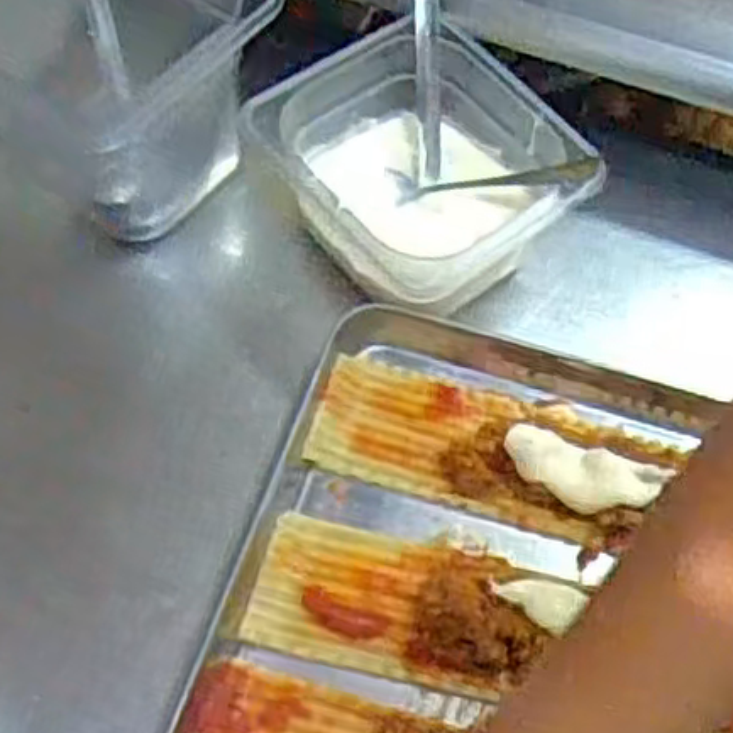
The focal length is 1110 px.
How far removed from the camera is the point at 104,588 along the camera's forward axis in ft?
1.982

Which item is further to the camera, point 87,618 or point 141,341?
point 141,341

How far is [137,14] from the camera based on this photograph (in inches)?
26.96

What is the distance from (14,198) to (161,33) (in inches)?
5.27

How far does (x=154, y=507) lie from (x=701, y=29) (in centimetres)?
43.6

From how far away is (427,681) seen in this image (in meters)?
0.582

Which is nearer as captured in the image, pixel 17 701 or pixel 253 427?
pixel 17 701

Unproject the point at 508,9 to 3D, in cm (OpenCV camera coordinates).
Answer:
(9.0, -22.6, 68.4)

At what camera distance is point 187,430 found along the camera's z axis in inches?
25.87

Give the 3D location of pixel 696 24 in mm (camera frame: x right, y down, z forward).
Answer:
(207, -215, 670)

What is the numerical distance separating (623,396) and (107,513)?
1.020ft

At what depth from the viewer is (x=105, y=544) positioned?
24.28 inches

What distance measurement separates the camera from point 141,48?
0.688 metres

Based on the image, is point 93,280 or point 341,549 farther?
point 93,280

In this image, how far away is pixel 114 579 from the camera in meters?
0.607

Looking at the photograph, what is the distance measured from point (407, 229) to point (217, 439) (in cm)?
17.9

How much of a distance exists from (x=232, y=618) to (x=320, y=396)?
5.31 inches

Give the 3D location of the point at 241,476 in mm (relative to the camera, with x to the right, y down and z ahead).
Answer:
(-70, 62, 642)

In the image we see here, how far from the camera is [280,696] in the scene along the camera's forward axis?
57.9 cm

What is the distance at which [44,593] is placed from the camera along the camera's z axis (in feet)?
1.967

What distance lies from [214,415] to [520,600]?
209 millimetres
